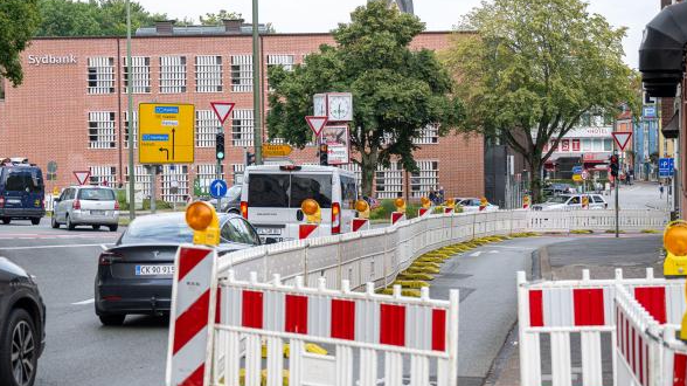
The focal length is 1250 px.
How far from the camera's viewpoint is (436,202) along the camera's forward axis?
255 feet

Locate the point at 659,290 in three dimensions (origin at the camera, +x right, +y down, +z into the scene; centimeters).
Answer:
(202, 62, 798)

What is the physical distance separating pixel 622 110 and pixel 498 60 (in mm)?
7691

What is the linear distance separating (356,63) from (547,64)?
11592 mm

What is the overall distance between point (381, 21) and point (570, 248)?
37.2 m

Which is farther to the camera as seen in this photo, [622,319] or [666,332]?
[622,319]

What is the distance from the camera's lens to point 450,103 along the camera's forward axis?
65856mm

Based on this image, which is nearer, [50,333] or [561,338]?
[561,338]

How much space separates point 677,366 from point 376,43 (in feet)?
199

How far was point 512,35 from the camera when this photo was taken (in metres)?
70.6

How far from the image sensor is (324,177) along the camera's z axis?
2631 centimetres

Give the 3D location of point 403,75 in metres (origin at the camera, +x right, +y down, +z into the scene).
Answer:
(3.16, -6.17, 65.44)

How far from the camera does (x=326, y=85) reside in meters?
64.4

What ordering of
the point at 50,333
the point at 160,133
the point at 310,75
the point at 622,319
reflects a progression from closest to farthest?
the point at 622,319 → the point at 50,333 → the point at 160,133 → the point at 310,75

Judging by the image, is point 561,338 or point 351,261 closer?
point 561,338

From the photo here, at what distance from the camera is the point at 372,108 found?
63736 millimetres

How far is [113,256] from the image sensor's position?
14.3 meters

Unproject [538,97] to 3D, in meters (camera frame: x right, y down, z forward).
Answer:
(10.70, -5.24, 68.57)

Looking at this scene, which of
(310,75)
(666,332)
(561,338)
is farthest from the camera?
(310,75)

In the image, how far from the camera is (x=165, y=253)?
46.3 feet

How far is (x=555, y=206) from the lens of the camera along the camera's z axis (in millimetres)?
58655

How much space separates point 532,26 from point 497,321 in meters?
54.9

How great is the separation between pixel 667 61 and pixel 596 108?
175ft
